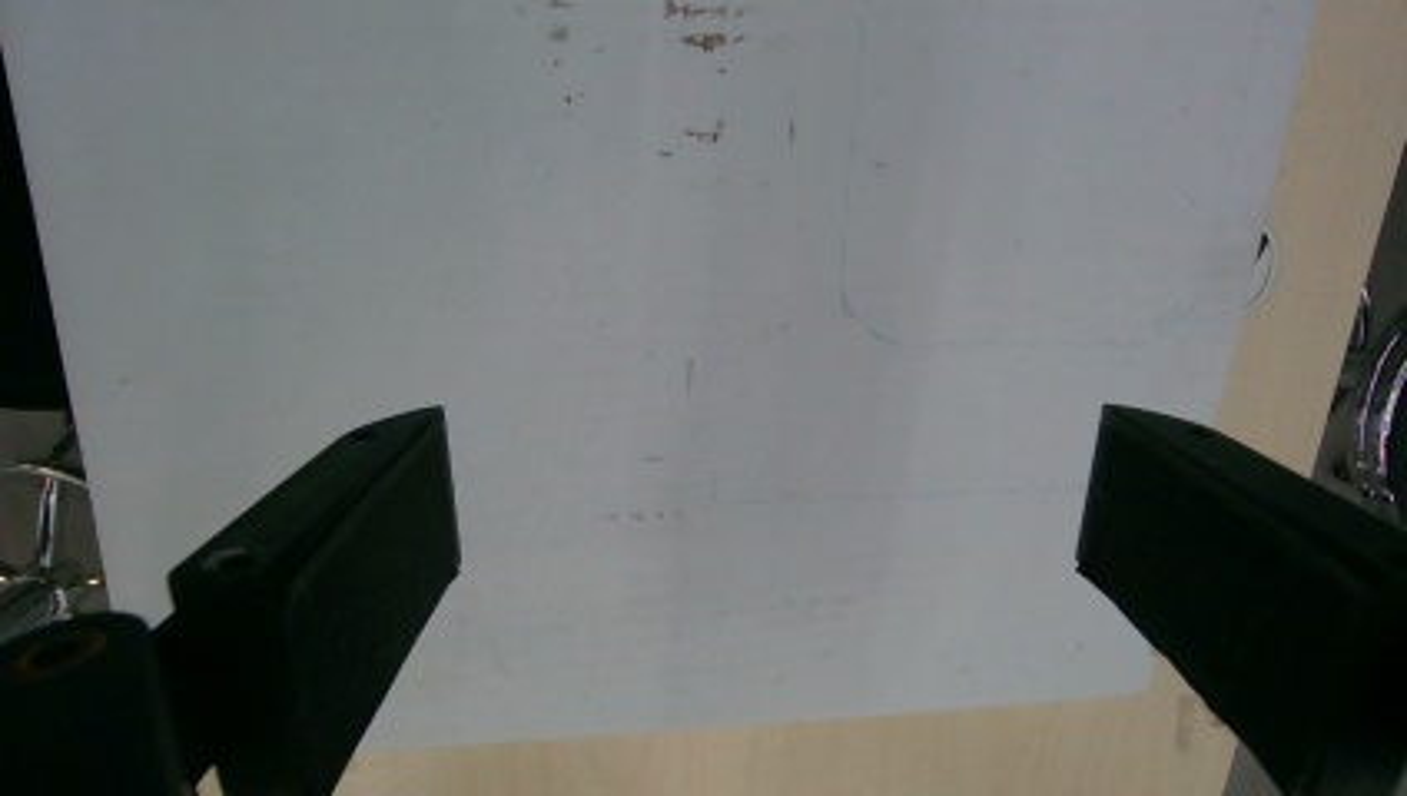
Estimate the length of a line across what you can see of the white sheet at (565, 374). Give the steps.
Physical size: about 50.4 cm
Opposite edges: (68, 374), (1222, 374)
Apparent size = 1222 - 68 = 1154 px
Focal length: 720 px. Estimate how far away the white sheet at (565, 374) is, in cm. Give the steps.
Depth = focal length * physical size / apparent size = 720 * 50.4 / 1154 = 31.4 cm
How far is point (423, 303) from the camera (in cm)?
28.2
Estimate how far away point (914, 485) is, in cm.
34.1
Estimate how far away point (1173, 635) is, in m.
0.085
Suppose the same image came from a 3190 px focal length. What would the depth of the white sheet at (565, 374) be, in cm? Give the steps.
Depth = focal length * physical size / apparent size = 3190 * 50.4 / 1154 = 139.3 cm
